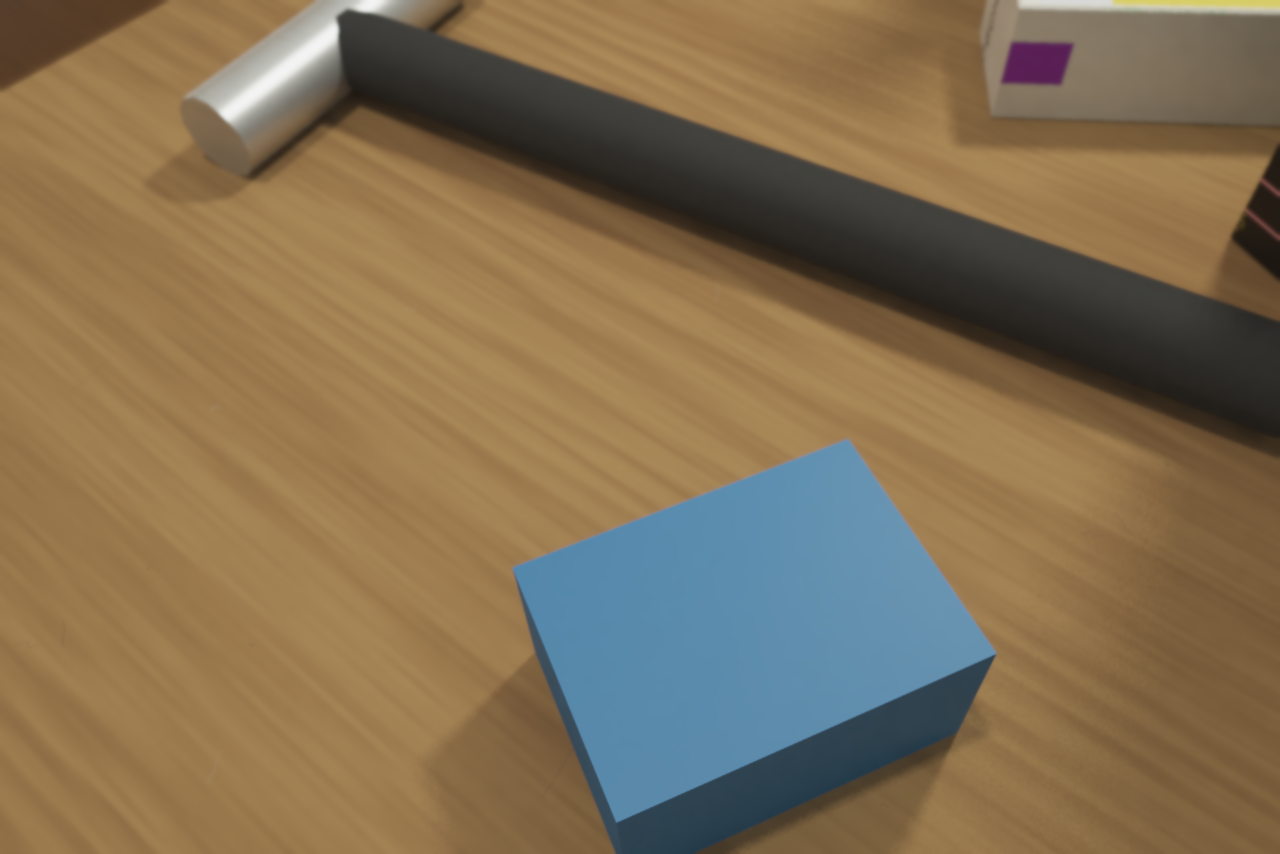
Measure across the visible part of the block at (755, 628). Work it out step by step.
Real size ≈ 6.0 cm
Endpoints: (702, 495), (822, 794)
Apparent size = √((822 − 702)² + (794 − 495)²) = 322 px
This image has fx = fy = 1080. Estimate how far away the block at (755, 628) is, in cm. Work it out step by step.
Distance from the camera = focal length × real size ÷ apparent size = 1080 × 6.0 ÷ 322 = 20.1 cm
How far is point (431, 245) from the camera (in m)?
0.307
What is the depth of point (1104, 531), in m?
0.241
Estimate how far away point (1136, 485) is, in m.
0.248
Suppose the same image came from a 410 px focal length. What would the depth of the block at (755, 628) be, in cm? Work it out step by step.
Distance from the camera = focal length × real size ÷ apparent size = 410 × 6.0 ÷ 322 = 7.6 cm
